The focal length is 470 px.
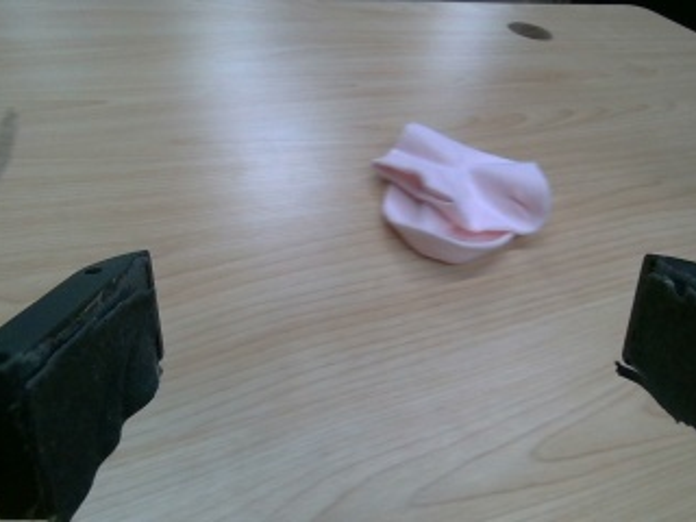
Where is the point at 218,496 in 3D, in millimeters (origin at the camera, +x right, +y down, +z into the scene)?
(-41, 74, 148)

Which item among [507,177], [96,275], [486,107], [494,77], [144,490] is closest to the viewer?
[96,275]

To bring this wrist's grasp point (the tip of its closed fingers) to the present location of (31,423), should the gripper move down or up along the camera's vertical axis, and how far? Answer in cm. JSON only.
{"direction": "down", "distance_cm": 1.7}

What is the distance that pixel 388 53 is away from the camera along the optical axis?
41.4 centimetres

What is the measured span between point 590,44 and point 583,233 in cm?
35.0

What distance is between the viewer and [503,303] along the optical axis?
0.733 ft

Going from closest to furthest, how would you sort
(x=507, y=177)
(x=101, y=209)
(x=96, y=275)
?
(x=96, y=275)
(x=101, y=209)
(x=507, y=177)

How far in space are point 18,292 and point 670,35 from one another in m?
0.715

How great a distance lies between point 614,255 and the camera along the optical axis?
0.853 feet

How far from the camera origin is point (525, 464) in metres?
0.169

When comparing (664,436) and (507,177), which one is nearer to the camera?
(664,436)

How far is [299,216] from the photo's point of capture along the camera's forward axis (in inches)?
9.70

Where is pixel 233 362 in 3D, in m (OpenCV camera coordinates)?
(-0.044, 0.039, 0.182)

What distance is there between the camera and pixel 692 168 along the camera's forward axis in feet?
1.124

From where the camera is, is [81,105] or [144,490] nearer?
[144,490]

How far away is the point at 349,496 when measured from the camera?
15.4 centimetres

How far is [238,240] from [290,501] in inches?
4.78

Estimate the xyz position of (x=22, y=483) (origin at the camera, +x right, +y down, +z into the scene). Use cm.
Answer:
(-3.9, 2.7, 5.6)

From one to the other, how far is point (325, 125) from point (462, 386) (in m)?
0.197

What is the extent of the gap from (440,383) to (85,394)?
14.6 centimetres

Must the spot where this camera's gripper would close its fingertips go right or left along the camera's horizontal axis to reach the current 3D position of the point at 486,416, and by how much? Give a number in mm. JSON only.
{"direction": "right", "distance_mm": 44}

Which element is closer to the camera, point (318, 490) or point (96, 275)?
point (96, 275)

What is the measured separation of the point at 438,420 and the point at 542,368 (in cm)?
5.6

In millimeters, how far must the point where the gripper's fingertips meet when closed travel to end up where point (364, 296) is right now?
104

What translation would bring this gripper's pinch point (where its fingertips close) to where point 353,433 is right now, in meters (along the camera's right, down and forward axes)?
(-0.007, 0.060, 0.057)

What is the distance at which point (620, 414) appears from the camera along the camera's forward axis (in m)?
0.189

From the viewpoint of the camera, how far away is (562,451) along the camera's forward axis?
0.175m
